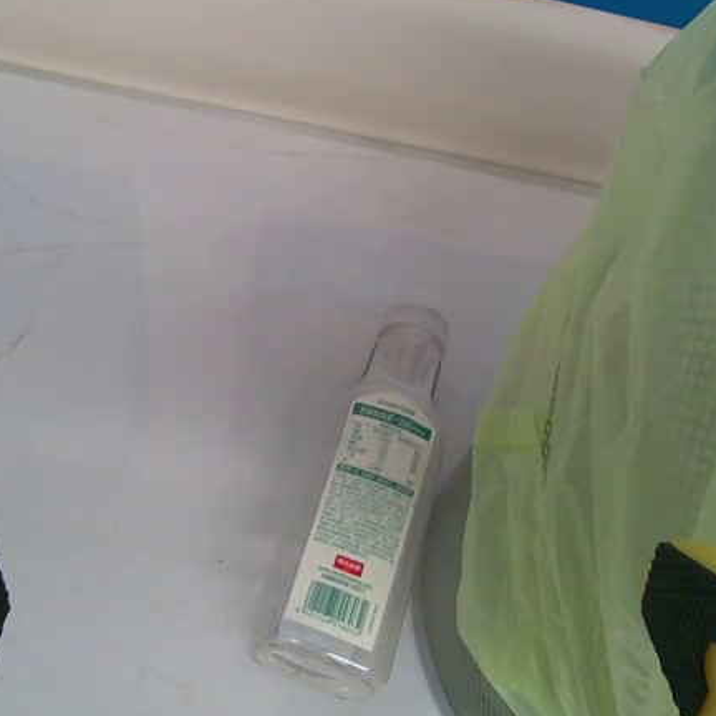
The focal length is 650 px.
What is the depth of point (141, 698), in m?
0.287
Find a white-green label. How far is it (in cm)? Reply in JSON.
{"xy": [338, 595], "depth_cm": 26.3}
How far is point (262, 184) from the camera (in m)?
0.471
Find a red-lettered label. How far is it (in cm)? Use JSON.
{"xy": [343, 562], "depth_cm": 27.1}
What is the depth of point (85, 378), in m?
0.366
